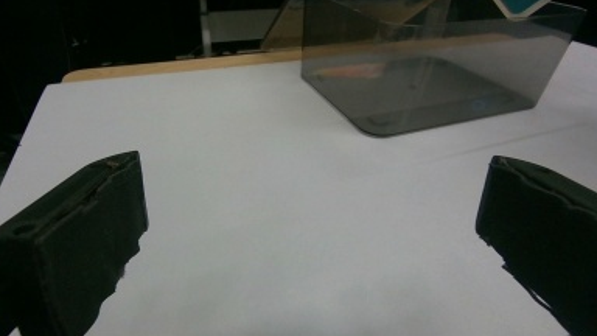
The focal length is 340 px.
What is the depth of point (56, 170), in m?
0.26
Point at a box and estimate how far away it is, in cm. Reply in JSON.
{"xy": [420, 63], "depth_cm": 26.9}
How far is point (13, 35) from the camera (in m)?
1.03
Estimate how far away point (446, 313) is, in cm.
17.1
